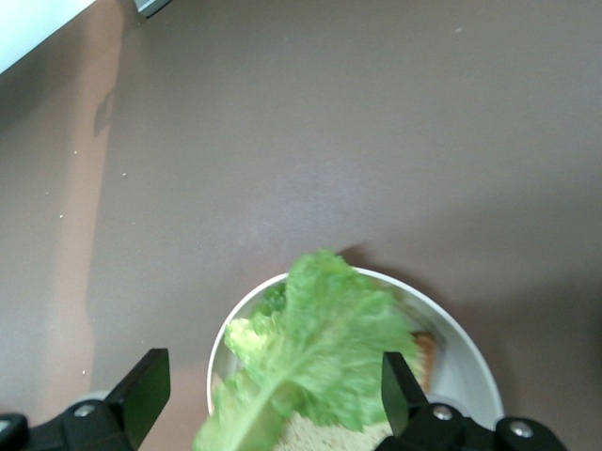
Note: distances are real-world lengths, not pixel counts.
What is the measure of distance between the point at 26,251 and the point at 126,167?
15.3 centimetres

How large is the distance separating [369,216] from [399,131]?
2.45 inches

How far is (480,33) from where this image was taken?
0.759ft

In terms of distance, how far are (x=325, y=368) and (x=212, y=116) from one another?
0.21 meters

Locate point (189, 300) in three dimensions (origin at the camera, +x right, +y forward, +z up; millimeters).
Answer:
(-96, 307, -62)

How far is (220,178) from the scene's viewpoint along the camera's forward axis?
294mm

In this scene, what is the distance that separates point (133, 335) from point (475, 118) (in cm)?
32.8

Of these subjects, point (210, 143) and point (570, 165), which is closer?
point (570, 165)

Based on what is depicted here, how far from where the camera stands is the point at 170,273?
0.31 meters

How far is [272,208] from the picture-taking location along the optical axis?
0.28m

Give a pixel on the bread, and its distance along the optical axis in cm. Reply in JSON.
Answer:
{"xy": [315, 435], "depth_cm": 24.3}

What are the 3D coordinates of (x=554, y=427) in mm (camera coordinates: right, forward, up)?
(156, 224, -124)

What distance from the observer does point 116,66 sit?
0.33m

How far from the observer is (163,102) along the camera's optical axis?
0.31 meters

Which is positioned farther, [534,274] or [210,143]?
[210,143]

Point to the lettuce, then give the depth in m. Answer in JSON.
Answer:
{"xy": [310, 367], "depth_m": 0.221}

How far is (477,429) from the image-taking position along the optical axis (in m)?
0.10

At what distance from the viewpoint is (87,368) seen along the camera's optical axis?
1.137ft

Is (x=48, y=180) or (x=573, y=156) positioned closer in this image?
(x=573, y=156)
